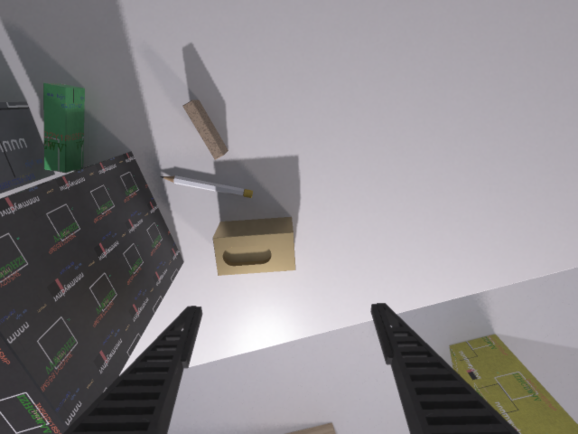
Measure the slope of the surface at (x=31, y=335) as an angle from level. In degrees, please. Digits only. 90
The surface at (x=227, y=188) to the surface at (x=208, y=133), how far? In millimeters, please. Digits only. 72
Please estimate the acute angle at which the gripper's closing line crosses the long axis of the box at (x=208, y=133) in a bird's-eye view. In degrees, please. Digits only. 63
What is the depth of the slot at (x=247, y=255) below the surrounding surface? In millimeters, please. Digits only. 9
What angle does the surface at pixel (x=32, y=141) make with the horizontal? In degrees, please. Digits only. 90
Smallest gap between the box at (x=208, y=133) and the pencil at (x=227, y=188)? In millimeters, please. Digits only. 33
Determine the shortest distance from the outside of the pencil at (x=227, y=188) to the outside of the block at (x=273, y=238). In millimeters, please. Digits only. 29
